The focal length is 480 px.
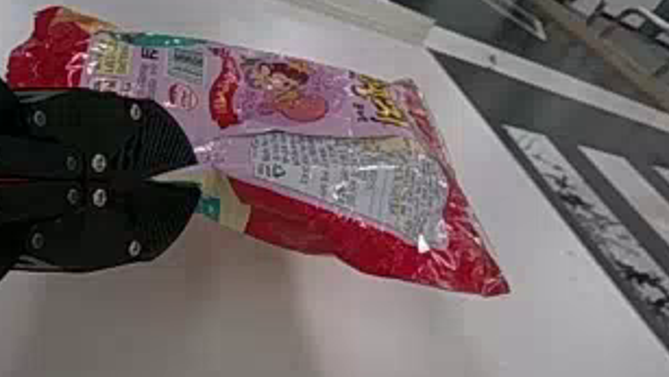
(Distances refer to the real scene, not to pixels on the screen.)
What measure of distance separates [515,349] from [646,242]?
267.5cm

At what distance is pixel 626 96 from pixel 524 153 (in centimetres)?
341.3

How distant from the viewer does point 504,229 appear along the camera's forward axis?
450 mm

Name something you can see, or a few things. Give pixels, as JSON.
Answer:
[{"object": "snack bag", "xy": [308, 123]}]

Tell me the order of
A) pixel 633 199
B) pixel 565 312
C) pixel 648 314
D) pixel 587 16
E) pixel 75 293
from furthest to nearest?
pixel 587 16 → pixel 633 199 → pixel 648 314 → pixel 565 312 → pixel 75 293

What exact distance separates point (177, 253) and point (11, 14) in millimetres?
269

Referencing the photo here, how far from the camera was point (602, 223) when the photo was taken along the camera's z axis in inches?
96.78

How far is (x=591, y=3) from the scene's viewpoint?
26.390ft

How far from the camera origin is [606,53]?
6.437 m

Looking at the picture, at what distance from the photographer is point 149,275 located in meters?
0.256

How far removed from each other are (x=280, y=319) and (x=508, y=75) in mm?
3860

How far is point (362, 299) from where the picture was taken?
0.311 m

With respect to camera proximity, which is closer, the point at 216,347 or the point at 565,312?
the point at 216,347

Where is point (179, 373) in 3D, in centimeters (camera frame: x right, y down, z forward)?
(-7.4, 8.8, 22.8)

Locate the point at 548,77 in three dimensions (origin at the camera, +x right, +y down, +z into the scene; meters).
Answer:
(1.956, -1.019, 4.268)

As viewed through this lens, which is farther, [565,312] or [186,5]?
[186,5]

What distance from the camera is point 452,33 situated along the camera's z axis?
12.903ft

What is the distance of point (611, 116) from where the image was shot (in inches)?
165.49
